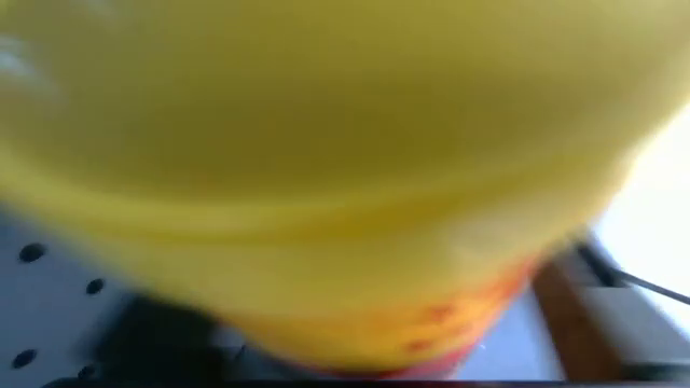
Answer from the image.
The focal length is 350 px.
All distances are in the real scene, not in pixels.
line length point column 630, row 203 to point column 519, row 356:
13.5 centimeters.
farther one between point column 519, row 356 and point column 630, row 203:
Point column 630, row 203.
